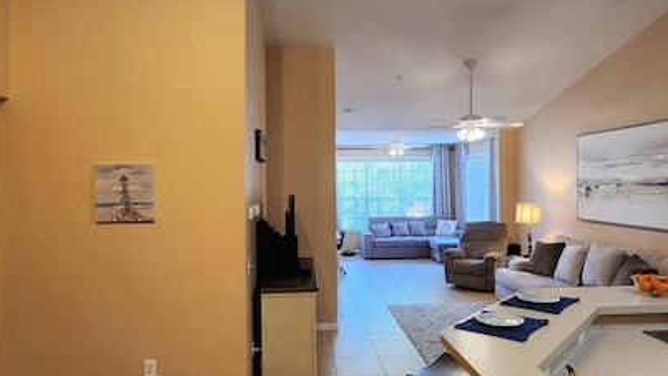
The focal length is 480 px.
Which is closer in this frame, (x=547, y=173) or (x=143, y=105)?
(x=143, y=105)

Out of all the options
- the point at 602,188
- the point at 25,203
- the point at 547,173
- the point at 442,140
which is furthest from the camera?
the point at 442,140

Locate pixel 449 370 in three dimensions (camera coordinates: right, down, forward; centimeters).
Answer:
(54, 86, 228)

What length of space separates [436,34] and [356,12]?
95cm

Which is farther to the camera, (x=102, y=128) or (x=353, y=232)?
(x=353, y=232)

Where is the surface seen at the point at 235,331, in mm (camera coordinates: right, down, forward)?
(-633, 912, 3042)

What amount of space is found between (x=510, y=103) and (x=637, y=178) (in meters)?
2.36

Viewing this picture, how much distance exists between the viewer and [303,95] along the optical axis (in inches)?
201

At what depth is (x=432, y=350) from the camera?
14.5 ft

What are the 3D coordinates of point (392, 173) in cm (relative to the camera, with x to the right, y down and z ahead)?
(145, -36, 1180)

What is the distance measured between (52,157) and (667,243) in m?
5.58

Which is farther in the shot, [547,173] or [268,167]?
[547,173]

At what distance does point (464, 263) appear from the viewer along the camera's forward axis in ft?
24.0

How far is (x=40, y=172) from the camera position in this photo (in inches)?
115

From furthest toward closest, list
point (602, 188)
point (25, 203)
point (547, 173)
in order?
1. point (547, 173)
2. point (602, 188)
3. point (25, 203)

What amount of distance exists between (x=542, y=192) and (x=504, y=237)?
99 centimetres

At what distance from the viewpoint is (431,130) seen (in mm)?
8811

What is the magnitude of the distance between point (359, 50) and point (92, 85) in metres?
3.01

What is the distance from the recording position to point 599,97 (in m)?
5.88

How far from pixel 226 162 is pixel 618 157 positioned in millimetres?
4661

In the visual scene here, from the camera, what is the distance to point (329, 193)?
513 cm

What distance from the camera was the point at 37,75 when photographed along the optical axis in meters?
2.92

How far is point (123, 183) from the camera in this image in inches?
117
